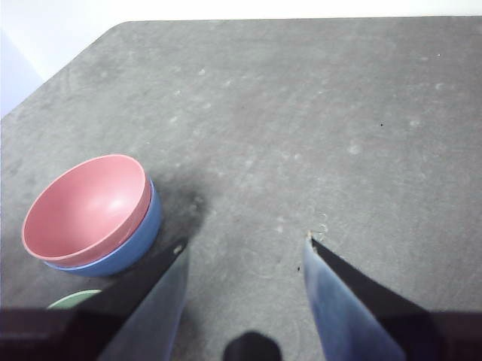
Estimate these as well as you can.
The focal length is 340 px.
hand lateral shift for the red bowl at (86, 205) (m) = left 0.212
claw tip to the blue bowl at (129, 244) distance (m) = 0.261
the red bowl at (86, 205) offset from the gripper tips along pointing direction (m) = 0.296
